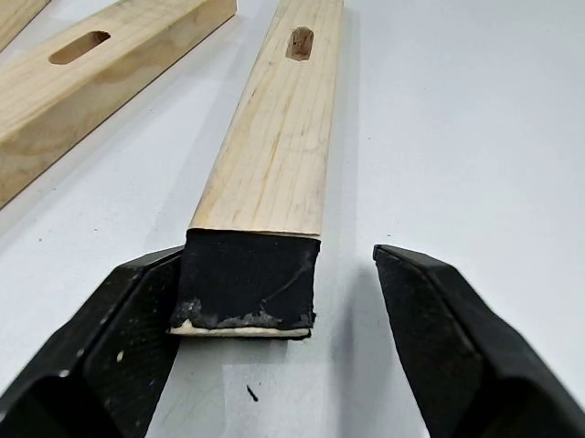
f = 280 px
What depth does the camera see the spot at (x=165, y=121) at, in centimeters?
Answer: I'd say 13.8 cm.
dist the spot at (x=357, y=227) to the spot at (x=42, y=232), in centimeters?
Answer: About 12.0 cm, straight-line.
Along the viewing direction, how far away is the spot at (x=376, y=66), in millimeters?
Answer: The spot at (x=376, y=66) sits about 172 mm away.
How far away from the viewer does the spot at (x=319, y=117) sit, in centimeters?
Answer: Around 10.8 cm.
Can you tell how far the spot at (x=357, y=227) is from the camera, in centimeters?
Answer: The depth is 11.4 cm.
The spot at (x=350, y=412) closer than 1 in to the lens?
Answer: no
